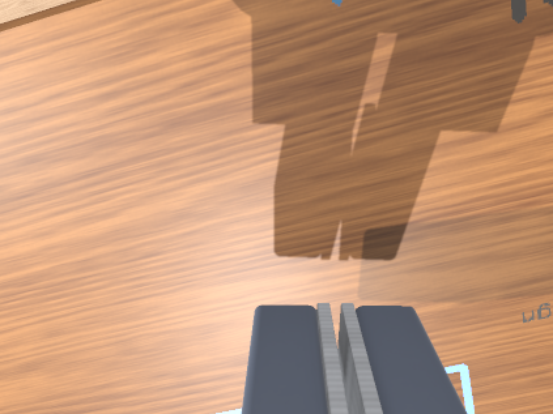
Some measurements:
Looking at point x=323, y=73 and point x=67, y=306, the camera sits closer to point x=323, y=73.
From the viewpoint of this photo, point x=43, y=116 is 3.6 inches away.
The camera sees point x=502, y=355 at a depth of 4.3 inches.
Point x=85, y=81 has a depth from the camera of 3.4 inches.
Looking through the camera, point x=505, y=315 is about 4.1 inches away.
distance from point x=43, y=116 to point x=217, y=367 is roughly 3.2 inches
